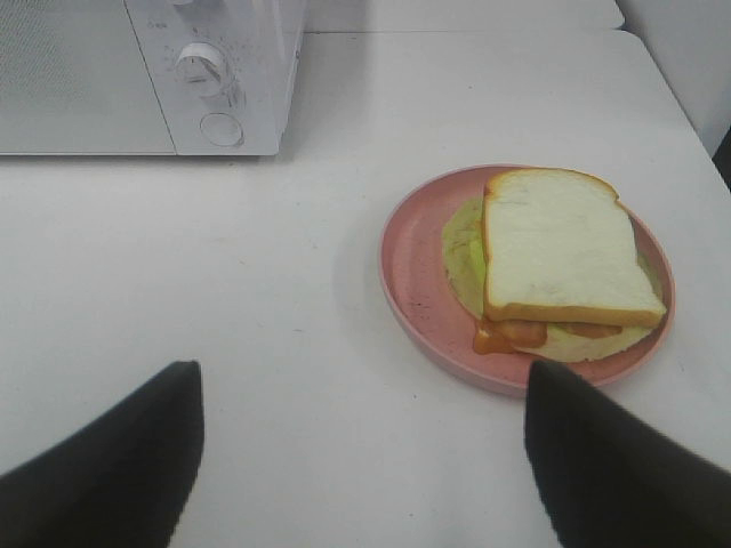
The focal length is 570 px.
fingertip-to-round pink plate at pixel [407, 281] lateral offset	right by 4 cm
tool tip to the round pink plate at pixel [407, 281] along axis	30 cm
